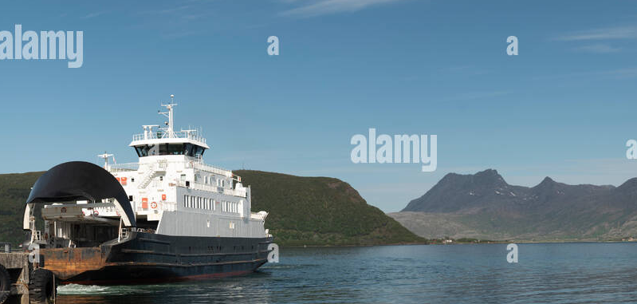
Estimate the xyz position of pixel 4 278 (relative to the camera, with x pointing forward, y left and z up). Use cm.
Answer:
(3272, 1311, -535)

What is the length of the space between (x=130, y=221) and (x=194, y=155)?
1366cm

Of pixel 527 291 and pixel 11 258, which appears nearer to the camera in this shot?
pixel 11 258

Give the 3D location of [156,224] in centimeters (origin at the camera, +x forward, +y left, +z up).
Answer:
(5174, 1084, -492)

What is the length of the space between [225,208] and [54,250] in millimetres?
17986

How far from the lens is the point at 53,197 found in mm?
43762

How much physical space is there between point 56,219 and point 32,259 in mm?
13800

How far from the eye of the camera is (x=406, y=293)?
47.2 meters

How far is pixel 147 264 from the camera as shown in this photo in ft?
157

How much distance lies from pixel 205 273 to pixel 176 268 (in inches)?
186

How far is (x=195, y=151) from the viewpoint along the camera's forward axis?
195 ft

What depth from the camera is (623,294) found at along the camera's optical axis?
1707 inches

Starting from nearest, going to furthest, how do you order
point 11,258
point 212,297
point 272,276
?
point 11,258 → point 212,297 → point 272,276

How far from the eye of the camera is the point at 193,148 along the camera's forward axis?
58829 millimetres

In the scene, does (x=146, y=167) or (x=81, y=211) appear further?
(x=146, y=167)

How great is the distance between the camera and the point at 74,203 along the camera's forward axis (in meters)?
49.3

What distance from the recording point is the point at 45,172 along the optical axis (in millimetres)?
46178

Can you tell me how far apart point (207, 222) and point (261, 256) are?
14.0m

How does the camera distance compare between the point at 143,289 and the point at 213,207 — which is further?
the point at 213,207

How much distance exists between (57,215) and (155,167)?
9.74 metres

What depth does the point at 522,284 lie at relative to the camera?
5432cm

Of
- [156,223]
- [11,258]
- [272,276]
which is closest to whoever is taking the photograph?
[11,258]

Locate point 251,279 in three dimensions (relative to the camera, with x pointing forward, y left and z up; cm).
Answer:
(6055, 533, -1024)
